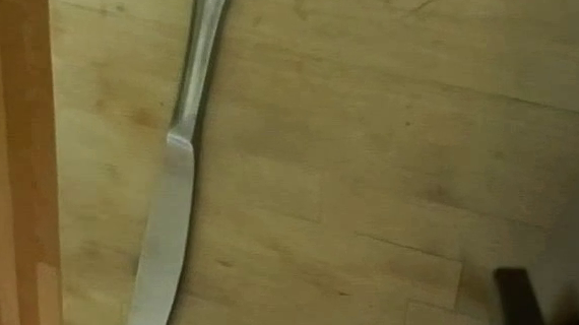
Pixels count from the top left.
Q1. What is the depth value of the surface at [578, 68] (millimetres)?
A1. The depth is 256 millimetres.

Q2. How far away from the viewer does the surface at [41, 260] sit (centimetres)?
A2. That's 171.7 centimetres.

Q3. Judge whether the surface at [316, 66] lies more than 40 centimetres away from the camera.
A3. No.

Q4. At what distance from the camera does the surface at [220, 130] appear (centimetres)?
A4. Close to 33.2 centimetres.

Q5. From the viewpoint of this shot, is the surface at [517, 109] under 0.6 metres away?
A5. Yes.

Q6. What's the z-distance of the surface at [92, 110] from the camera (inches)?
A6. About 14.2 inches.

